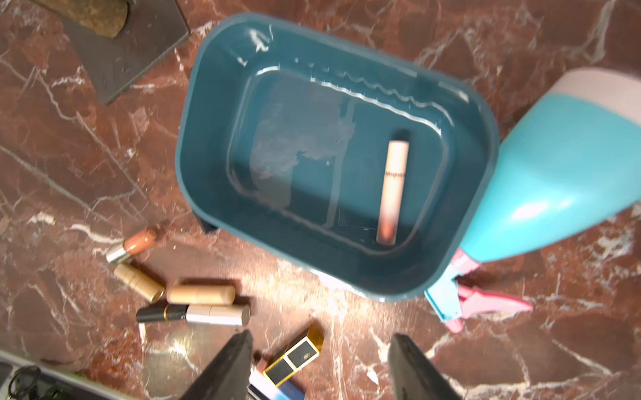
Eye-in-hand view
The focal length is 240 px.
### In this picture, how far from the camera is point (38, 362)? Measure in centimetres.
approx. 39.4 cm

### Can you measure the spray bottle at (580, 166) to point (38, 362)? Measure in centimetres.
approx. 72.6 cm

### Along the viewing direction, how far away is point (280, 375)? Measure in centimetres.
approx. 28.0 cm

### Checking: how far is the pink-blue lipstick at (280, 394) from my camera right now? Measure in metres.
approx. 0.285 m

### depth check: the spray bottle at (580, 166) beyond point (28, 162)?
no

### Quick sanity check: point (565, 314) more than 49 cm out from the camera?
no

